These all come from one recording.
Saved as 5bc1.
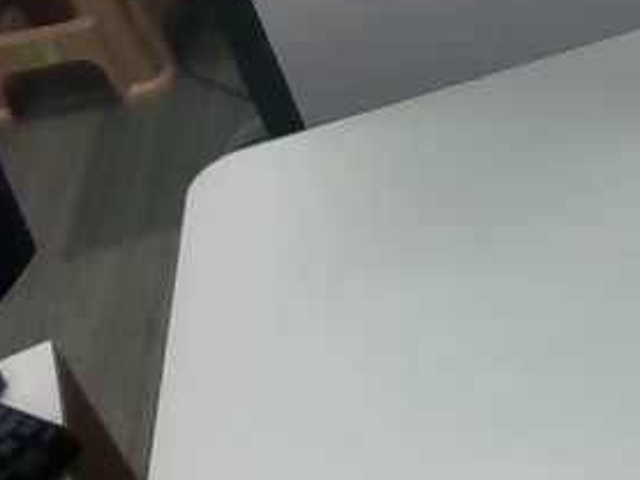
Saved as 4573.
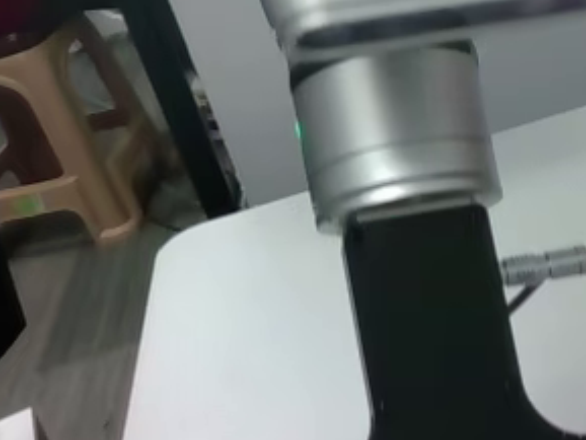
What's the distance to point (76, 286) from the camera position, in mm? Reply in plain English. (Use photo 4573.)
Roughly 2360 mm from the viewpoint.

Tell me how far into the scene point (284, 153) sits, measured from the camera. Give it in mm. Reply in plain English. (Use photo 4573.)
Its depth is about 871 mm.

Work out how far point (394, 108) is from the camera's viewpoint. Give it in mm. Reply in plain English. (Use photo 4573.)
Point (394, 108) sits about 339 mm away.

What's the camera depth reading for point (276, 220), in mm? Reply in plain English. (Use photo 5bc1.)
675 mm or so.

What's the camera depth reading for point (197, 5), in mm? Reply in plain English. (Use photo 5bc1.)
2714 mm from the camera.

